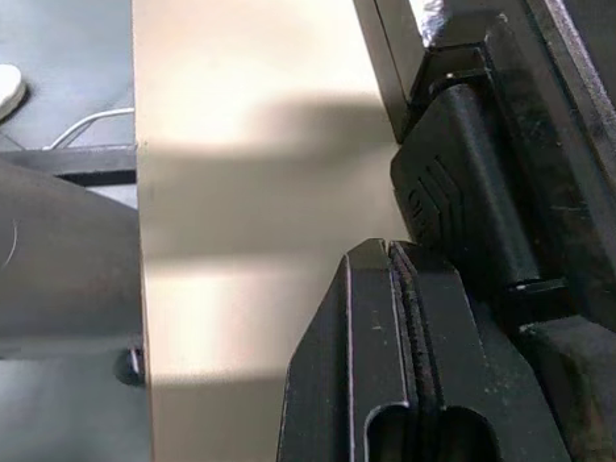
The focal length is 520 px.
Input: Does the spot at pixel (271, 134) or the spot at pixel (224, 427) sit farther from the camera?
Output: The more distant is the spot at pixel (271, 134).
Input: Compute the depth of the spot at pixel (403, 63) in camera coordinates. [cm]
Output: Around 9.7 centimetres.
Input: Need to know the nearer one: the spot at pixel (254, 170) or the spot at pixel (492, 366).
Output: Should be the spot at pixel (492, 366).
